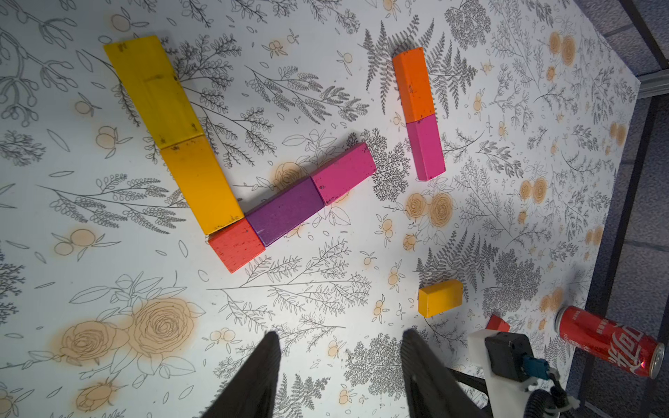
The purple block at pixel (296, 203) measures 2.9 centimeters across.
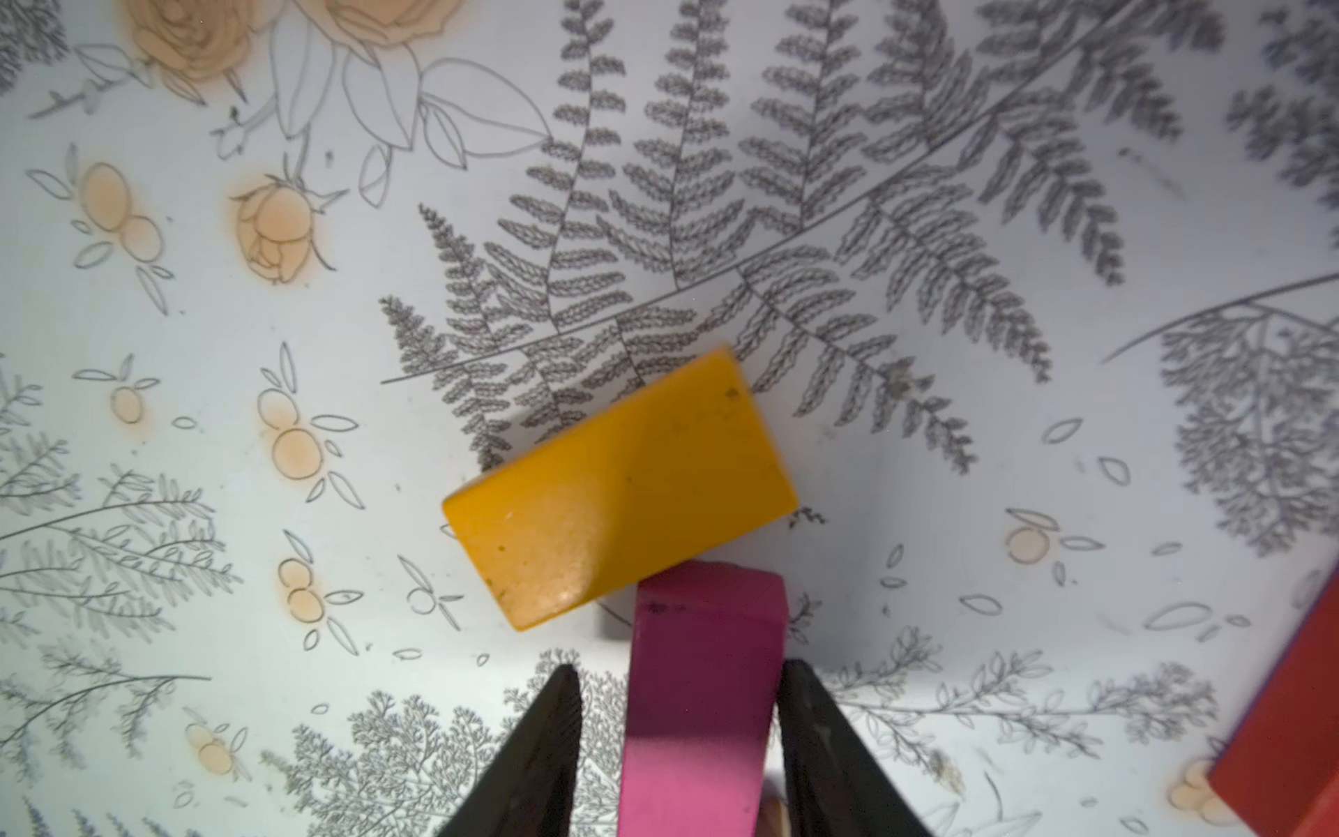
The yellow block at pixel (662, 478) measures 2.9 centimeters across.
